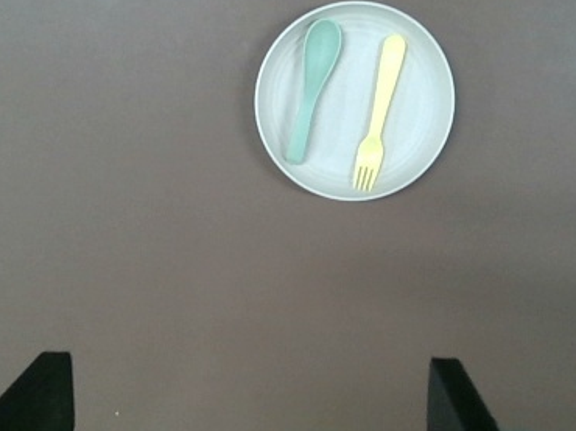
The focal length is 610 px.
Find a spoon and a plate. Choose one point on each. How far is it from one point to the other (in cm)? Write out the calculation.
Spoon: pixel (312, 89), depth ~ 61.4 cm
Plate: pixel (355, 100), depth ~ 62.7 cm
Difference across the image ~ 4.7 cm
Depth difference = 62.7 - 61.4 = 1.3 cm
Distance = sqrt(difference across the image**2 + depth difference**2) = sqrt(4.7**2 + 1.3**2) = 4.9 cm
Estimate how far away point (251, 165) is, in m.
0.640
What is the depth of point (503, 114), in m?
0.628
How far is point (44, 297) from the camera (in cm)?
66.3
